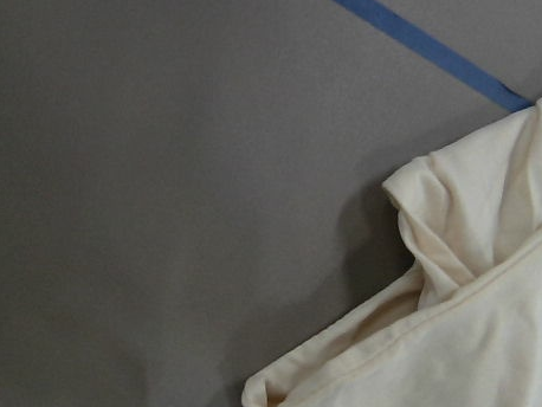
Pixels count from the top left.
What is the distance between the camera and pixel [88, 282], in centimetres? Maybe 17.2 cm.
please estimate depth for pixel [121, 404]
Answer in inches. Maybe 6.9 in.
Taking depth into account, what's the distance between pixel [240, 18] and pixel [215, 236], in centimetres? I get 7.8 cm.
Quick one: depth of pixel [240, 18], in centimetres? The camera is 19.4 cm from pixel [240, 18].
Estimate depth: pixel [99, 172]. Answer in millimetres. 174 mm from the camera.
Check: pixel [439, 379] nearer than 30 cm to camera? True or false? True
